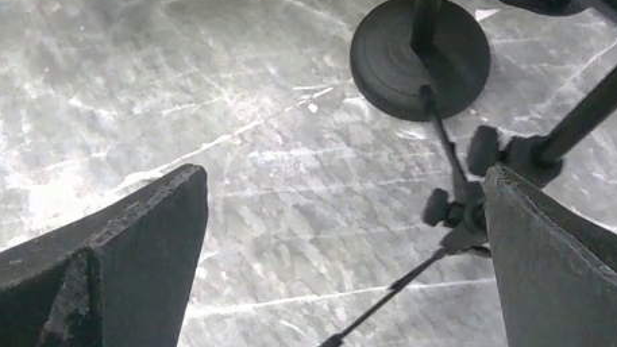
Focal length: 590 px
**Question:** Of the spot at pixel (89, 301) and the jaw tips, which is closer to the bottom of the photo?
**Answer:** The spot at pixel (89, 301)

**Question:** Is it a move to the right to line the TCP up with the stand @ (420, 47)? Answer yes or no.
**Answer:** Yes

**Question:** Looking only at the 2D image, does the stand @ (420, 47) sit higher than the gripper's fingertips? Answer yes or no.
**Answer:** Yes

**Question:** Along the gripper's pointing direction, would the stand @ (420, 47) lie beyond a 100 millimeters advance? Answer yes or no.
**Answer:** Yes

